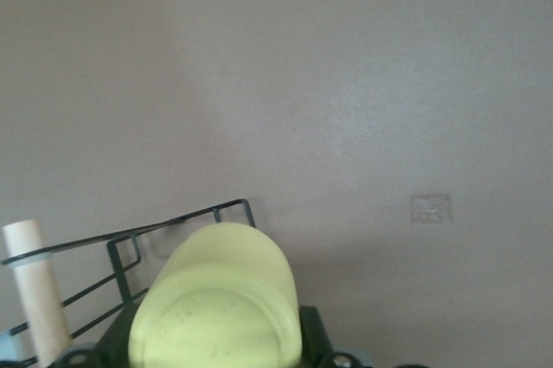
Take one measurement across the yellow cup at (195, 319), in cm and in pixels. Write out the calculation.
Real size ≈ 5.7 cm
Edge pixels: (133, 319), (298, 319)
Size in the image = 298 - 133 = 165 px
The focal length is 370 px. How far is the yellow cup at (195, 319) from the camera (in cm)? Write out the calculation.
Depth = focal length * real size / size in the image = 370 * 5.7 / 165 = 12.8 cm
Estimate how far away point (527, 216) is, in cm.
27.4
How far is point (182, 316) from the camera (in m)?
0.125
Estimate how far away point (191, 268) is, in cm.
12.9
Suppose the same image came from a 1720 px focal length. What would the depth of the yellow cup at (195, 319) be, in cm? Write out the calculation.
Depth = focal length * real size / size in the image = 1720 * 5.7 / 165 = 59.4 cm
